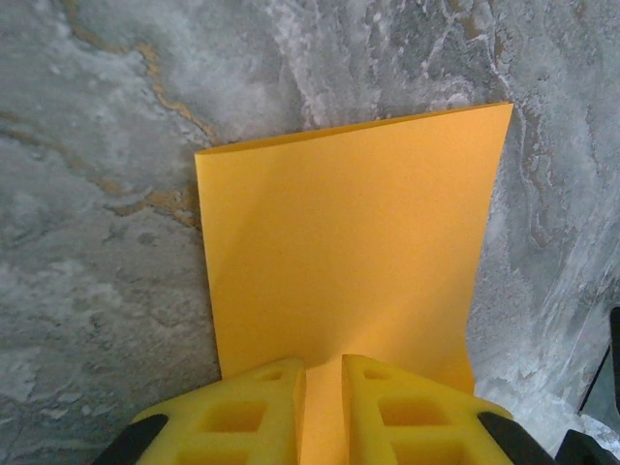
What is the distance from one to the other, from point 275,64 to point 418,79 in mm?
38

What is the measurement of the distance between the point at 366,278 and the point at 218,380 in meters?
0.042

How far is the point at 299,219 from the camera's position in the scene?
7.5 cm

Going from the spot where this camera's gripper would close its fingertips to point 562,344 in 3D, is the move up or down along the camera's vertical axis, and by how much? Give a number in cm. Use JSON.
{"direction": "down", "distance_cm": 4.4}

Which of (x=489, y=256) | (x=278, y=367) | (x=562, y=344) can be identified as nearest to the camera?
(x=278, y=367)

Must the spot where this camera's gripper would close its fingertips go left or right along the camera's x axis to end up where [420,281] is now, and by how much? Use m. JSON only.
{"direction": "right", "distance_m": 0.030}

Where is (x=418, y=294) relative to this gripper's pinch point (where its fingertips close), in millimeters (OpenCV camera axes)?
(30, -17, 21)

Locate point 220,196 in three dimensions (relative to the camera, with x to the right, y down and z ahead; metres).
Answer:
(-0.016, -0.006, 0.063)

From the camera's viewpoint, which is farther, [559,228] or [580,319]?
[580,319]

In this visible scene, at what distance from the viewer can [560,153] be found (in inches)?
5.93

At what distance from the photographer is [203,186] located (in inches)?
2.39

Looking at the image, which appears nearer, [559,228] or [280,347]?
[280,347]

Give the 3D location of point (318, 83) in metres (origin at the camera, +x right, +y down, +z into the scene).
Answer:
(0.001, -0.027, 0.069)

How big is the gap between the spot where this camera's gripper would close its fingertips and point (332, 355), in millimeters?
7

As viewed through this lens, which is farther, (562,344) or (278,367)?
(562,344)

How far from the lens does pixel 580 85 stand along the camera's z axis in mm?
141

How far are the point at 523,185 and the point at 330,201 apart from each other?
95 mm

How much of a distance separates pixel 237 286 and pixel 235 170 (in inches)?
0.87

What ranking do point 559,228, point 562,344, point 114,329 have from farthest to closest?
point 562,344
point 559,228
point 114,329

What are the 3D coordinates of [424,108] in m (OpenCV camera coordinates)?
(0.026, -0.030, 0.090)

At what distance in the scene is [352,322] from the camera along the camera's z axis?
98mm

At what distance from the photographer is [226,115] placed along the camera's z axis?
60mm

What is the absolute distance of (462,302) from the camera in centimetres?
13.5

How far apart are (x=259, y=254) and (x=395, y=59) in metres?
0.049

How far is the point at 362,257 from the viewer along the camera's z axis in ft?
0.301

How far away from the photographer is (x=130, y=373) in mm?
65

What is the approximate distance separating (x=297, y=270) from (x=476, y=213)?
6.8cm
